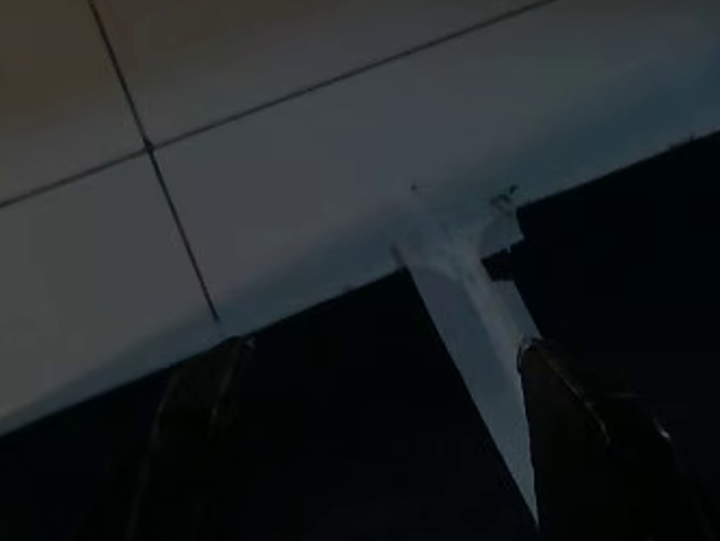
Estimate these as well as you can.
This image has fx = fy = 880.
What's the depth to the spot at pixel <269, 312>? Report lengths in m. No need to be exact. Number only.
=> 0.69
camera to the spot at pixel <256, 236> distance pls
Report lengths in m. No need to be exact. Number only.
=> 0.72
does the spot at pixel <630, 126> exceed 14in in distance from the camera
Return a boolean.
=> true
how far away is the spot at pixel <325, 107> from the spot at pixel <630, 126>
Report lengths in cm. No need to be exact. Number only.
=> 27
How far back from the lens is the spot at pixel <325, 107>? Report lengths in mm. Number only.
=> 761
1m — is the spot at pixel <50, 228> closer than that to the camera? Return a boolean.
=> true
